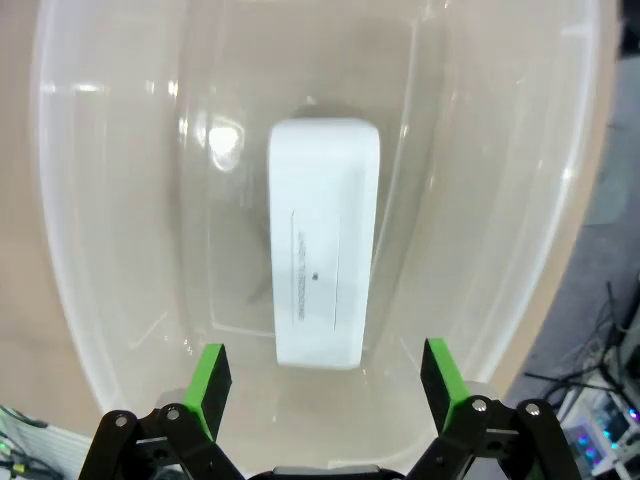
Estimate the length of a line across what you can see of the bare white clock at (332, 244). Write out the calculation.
Real span: about 4.7 cm
Edge pixels: (270, 244), (372, 244)
Span in the image = 372 - 270 = 102 px
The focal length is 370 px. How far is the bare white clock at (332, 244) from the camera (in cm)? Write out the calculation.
Distance = focal length * real span / span in the image = 370 * 4.7 / 102 = 17.0 cm
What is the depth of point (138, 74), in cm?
19.2
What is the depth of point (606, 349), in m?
1.515
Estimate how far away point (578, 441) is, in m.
1.722
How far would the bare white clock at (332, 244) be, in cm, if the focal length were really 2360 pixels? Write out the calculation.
Distance = focal length * real span / span in the image = 2360 * 4.7 / 102 = 108.7 cm
